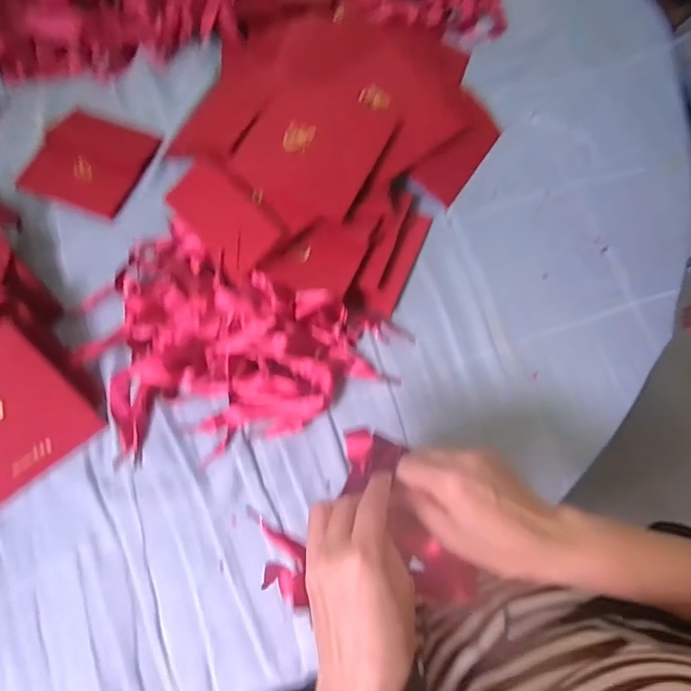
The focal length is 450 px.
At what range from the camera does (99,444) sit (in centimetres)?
47.6

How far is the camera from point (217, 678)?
1.314 ft

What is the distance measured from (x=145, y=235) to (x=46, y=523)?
33.1 cm

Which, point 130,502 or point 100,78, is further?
point 100,78

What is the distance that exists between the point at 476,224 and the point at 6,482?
56.7 cm

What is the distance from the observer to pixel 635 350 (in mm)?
483

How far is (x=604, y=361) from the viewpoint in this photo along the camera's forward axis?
48.0 cm

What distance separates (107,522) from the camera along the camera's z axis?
0.450 meters

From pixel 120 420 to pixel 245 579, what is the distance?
20.5 cm

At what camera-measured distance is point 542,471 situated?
1.441 ft

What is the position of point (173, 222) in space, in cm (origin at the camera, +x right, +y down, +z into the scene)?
(-19.4, -14.0, 52.5)

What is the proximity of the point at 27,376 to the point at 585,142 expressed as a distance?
686mm

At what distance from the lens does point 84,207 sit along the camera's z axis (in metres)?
0.565

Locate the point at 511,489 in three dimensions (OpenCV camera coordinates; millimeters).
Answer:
(109, 94, 291)

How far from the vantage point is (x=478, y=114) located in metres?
0.562

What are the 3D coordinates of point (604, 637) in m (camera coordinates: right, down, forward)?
(0.155, 0.174, 0.261)

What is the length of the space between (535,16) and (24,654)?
3.043 ft

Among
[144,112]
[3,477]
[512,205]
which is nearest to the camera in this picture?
[3,477]

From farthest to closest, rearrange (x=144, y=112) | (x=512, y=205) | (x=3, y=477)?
(x=144, y=112)
(x=512, y=205)
(x=3, y=477)

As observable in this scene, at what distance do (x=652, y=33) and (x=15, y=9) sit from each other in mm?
871

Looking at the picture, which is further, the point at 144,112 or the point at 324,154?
the point at 144,112

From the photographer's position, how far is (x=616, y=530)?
281 millimetres

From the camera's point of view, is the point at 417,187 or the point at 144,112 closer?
the point at 417,187
